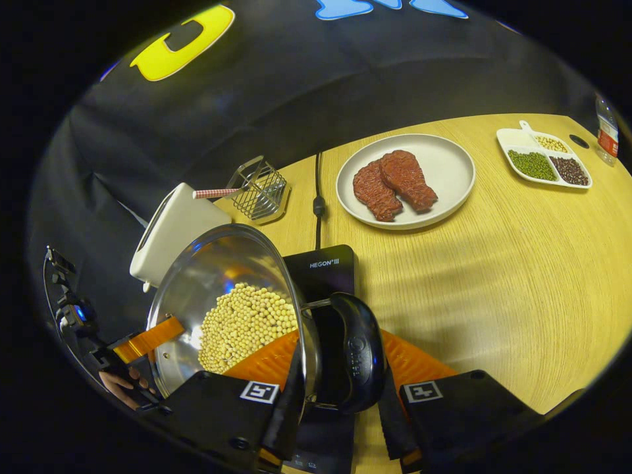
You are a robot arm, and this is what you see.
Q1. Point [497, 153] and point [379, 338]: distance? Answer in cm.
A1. 35.5 cm

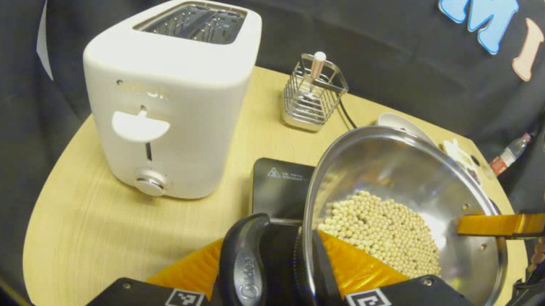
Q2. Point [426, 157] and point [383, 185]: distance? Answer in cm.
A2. 6.9 cm

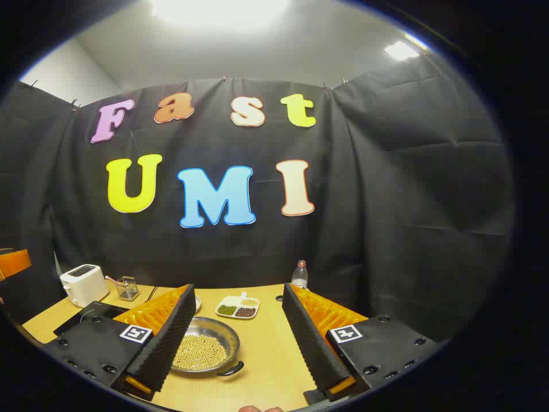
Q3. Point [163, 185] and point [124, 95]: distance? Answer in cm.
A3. 83.6 cm

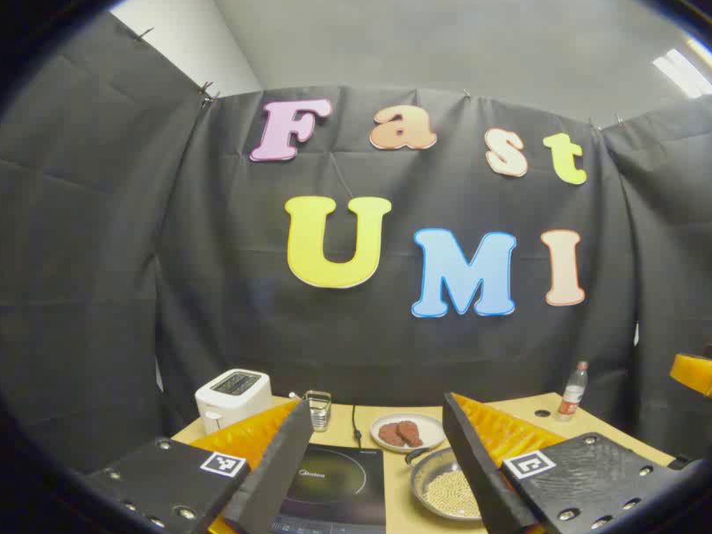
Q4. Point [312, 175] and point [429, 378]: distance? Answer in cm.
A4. 90.3 cm

